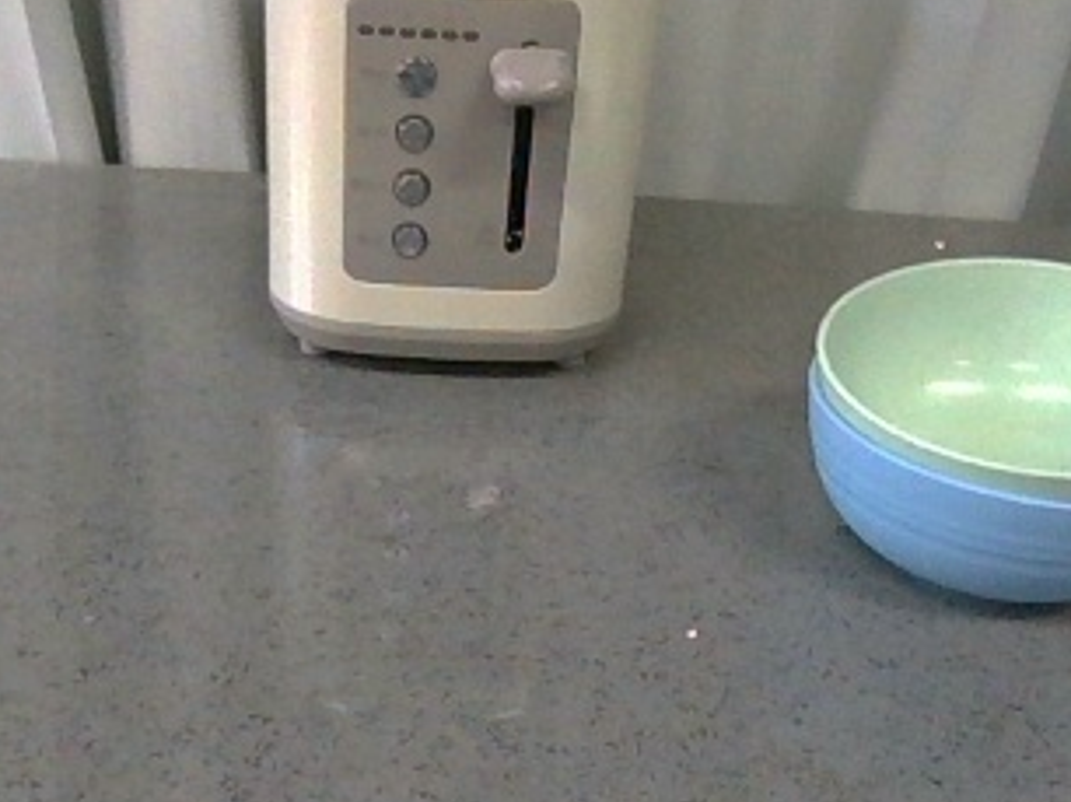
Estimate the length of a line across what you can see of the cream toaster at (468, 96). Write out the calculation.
Physical size ≈ 14.2 cm
Edge pixels: (268, 90), (646, 103)
Size in pixels = √((646 − 268)² + (103 − 90)²) = 378 px
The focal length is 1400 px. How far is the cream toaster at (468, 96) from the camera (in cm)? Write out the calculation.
Distance = focal length × physical size ÷ size in pixels = 1400 × 14.2 ÷ 378 = 52.6 cm
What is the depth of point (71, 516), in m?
0.480
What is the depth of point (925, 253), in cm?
72.5
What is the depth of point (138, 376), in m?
0.576
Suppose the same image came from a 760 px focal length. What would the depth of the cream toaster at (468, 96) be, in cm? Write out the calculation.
Distance = focal length × physical size ÷ size in pixels = 760 × 14.2 ÷ 378 = 28.6 cm
